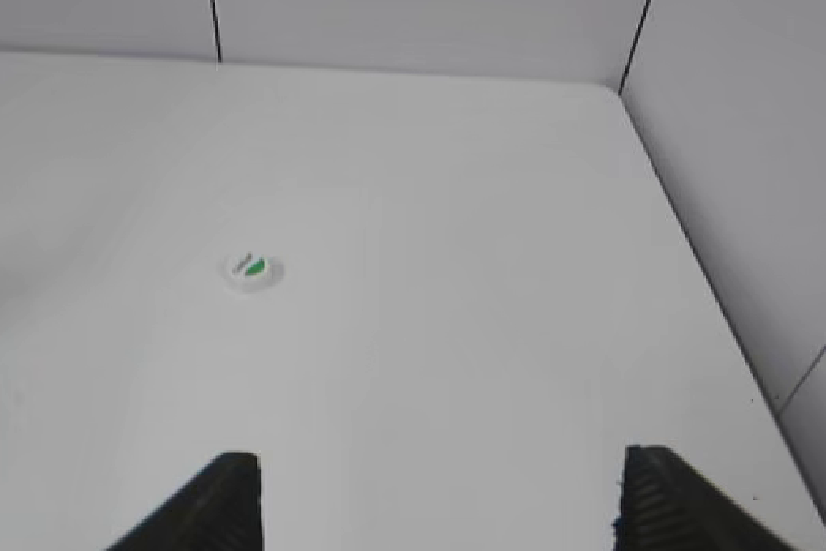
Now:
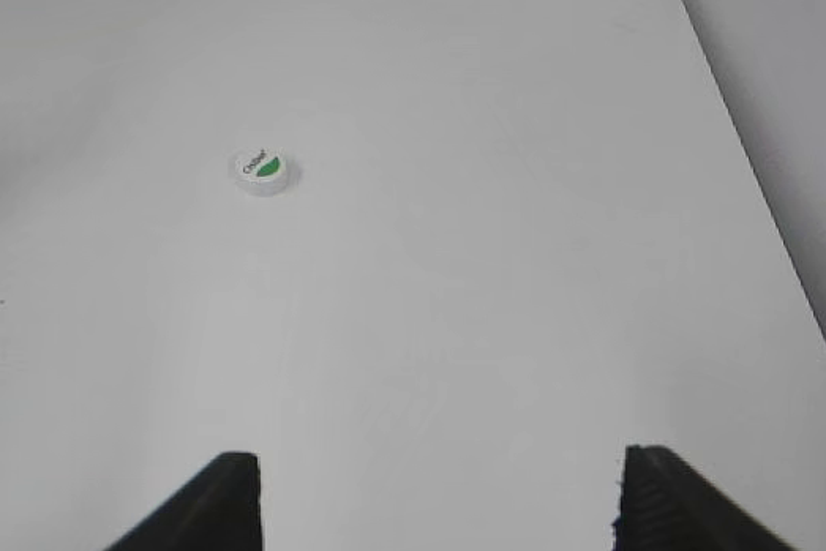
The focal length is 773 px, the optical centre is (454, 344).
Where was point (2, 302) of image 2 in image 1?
[21, 401]
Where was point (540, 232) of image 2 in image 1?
[503, 312]
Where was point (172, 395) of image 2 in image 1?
[176, 477]
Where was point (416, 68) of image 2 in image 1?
[386, 171]
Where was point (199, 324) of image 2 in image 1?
[199, 411]
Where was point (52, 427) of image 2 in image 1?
[70, 511]
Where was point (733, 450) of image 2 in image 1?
hidden
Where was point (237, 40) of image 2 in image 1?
[225, 154]
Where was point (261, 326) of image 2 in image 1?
[254, 410]
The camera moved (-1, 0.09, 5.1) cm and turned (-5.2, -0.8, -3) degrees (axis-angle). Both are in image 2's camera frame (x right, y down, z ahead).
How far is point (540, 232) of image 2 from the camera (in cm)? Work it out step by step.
Same point in image 1: (503, 312)
Lens distortion: small
Without the rotation = (503, 312) rotated by (5.2, 0.8, 3) degrees = (518, 244)
Parallax in x = 518 − 540 = -22 px
Pixels from centre = 518 − 454 = 64 px
Depth = (focal length × move right − pixels from centre × move ahead) ÷ parallax = (773 × (-1) − 64 × 5.1) ÷ (-22) = (-773 − 326.4) ÷ (-22) = -1099.4 ÷ (-22) = 50.0 cm
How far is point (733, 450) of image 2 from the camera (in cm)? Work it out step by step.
Same point in image 1: hidden, so can't triangulate
Depth ≈ 41.8 cm
